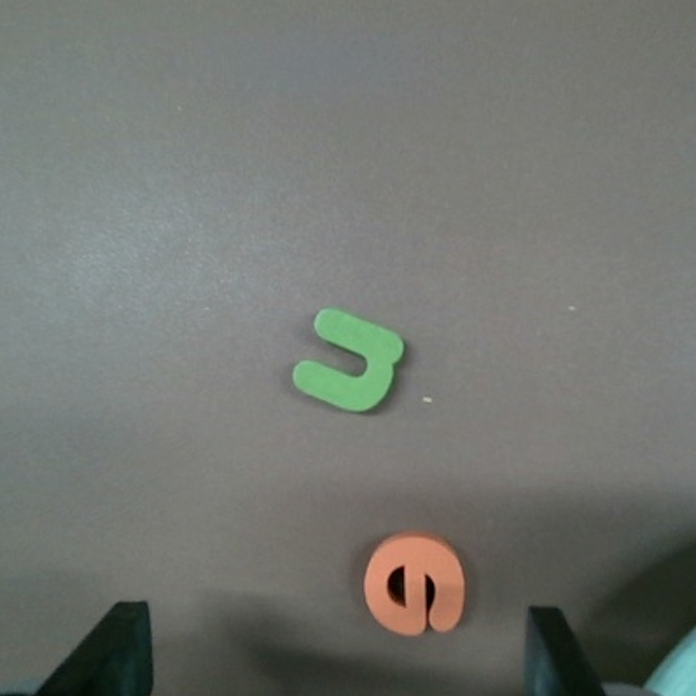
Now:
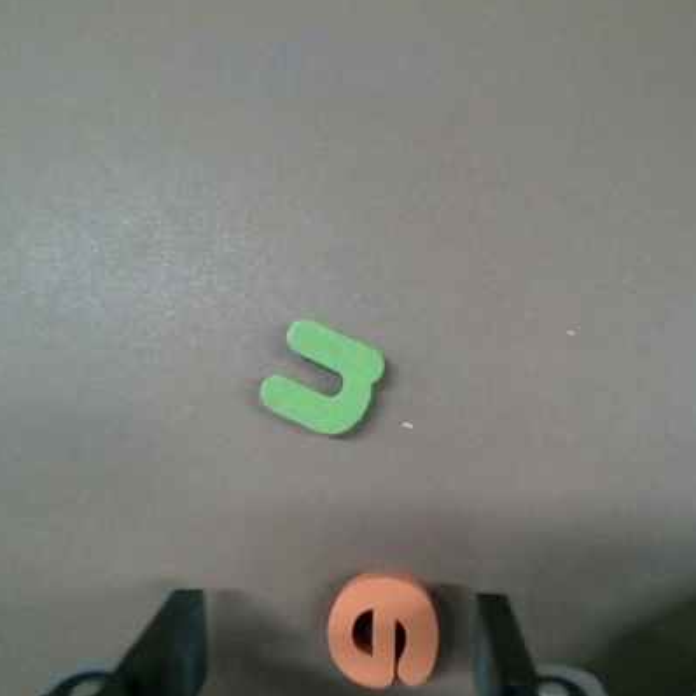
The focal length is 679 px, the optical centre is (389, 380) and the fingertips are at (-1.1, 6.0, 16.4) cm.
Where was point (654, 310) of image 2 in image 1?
[648, 283]
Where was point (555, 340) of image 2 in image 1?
[557, 315]
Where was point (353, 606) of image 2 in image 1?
[386, 563]
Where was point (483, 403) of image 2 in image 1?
[495, 375]
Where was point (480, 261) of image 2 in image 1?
[486, 247]
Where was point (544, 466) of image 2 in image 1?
[553, 430]
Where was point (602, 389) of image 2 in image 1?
[602, 358]
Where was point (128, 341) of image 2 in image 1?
[170, 336]
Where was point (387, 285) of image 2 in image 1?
[402, 273]
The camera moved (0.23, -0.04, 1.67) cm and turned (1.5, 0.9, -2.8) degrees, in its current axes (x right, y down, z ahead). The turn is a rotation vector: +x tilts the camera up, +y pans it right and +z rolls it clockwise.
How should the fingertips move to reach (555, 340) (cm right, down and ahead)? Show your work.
In image 1: (557, 315)
Lens distortion: small
Without the rotation = (557, 315) rotated by (-1.5, -0.9, 2.8) degrees = (548, 341)
Disparity in x = 548 - 555 = -7 px, too small to triangulate
Estimated depth ≈ 16.5 cm
Right of the camera = (x - centre x) × depth / focal length = (555 - 389) × 16.5 / 679 = 4.0 cm
Down from the camera = (y - centre y) × depth / focal length = (340 - 380) × 16.5 / 679 = -1.0 cm
From the fingertips = (right, down, depth) - fingertips = (4.0, -1.0, 16.5) - (-1.1, 6.0, 16.4) = (5.1, -7.0, 0.1) cm
Would the fingertips close on that exact spot? no
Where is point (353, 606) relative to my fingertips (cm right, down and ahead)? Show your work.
In image 1: (386, 563)
Lens distortion: small
Without the rotation = (386, 563) rotated by (-1.5, -0.9, 2.8) degrees = (366, 582)
Disparity in y = 582 - 606 = -24 px
Pixels from centre = 582 - 380 = 202 px
Depth = (focal length × move down - pixels from centre × move ahead) / disparity = (679 × (-0.04) - 202 × 1.67) / (-24) = (-27.16 - 337.34) / (-24) = -364.5 / (-24) = 15.2 cm
Right of the camera = (x - centre x) × depth / focal length = (353 - 389) × 15.2 / 679 = -0.8 cm
Down from the camera = (y - centre y) × depth / focal length = (606 - 380) × 15.2 / 679 = 5.1 cm
From the fingertips = (right, down, depth) - fingertips = (-0.8, 5.1, 15.2) - (-1.1, 6.0, 16.4) = (0.3, -0.9, -1.2) cm
Would the fingertips close on that exact spot? maybe
